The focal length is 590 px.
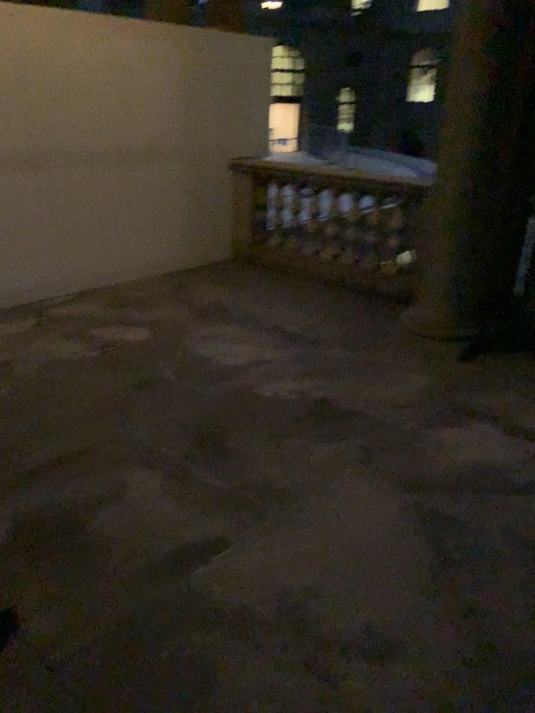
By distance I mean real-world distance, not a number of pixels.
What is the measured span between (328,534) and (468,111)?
2.68 m

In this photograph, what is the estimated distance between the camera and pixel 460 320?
13.5 feet

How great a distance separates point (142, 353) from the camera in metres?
3.88

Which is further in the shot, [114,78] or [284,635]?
[114,78]

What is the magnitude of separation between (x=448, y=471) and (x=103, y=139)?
3.71m

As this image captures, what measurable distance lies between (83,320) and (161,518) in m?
2.43

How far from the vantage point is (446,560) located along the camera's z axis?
2.20 m

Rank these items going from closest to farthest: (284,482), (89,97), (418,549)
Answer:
(418,549), (284,482), (89,97)

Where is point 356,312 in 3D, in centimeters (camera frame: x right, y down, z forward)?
(71, -29, 463)

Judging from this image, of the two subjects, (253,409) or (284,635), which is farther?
(253,409)

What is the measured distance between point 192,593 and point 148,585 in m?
0.16

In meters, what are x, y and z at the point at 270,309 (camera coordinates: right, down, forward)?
(0.03, -0.31, 4.69)

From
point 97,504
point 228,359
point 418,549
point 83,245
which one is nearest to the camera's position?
point 418,549

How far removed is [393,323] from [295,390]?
1.32m

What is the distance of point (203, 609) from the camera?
76.3 inches

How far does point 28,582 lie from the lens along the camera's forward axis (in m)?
2.01

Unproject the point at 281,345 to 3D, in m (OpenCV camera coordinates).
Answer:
(0.10, -0.02, 4.03)

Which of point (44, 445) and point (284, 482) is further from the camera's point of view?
point (44, 445)

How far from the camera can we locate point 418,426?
10.2 feet

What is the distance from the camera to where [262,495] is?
2.52 meters

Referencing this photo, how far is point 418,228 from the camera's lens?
393 centimetres

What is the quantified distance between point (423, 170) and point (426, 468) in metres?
2.02

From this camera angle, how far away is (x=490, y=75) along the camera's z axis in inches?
135
